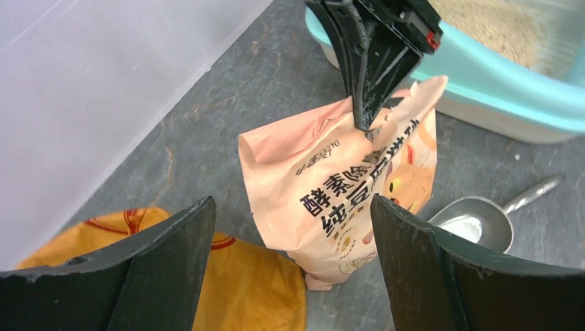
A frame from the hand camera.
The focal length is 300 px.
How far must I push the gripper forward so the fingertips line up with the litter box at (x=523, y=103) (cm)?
It's 20.5 centimetres.

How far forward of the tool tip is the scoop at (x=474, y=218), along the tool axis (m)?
About 0.121 metres.

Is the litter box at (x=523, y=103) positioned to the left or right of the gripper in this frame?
Right.

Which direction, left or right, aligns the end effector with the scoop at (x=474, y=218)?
From what I can see, right.

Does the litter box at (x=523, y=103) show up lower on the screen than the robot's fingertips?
No.

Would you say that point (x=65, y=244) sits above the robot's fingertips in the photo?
No.

